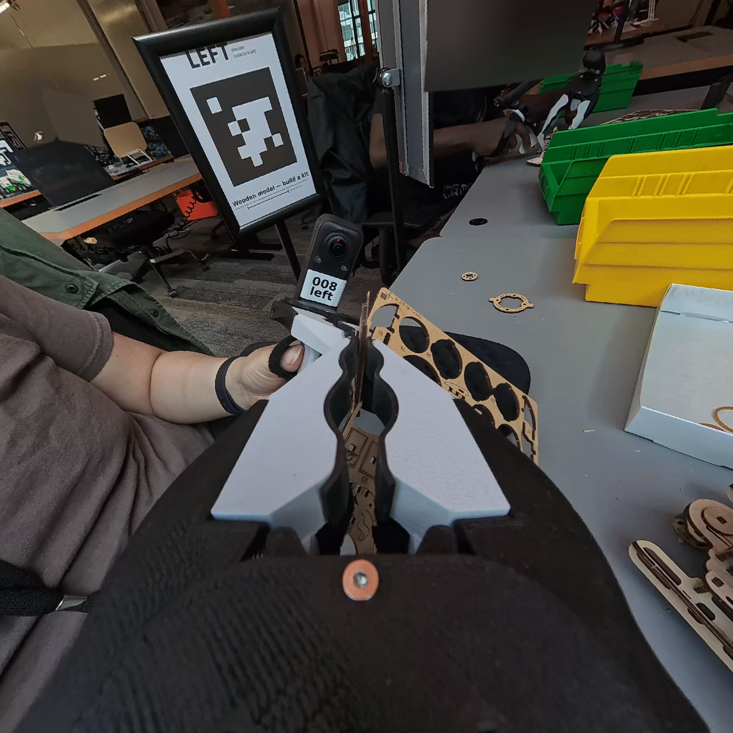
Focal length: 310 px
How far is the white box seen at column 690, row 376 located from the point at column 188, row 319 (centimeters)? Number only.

231.1

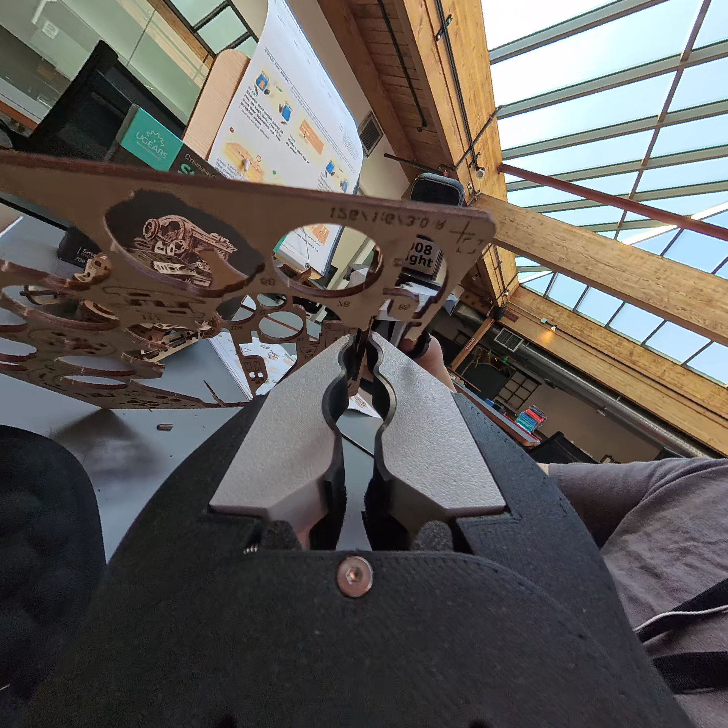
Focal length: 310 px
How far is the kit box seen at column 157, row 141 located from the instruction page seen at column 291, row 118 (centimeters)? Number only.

32.2

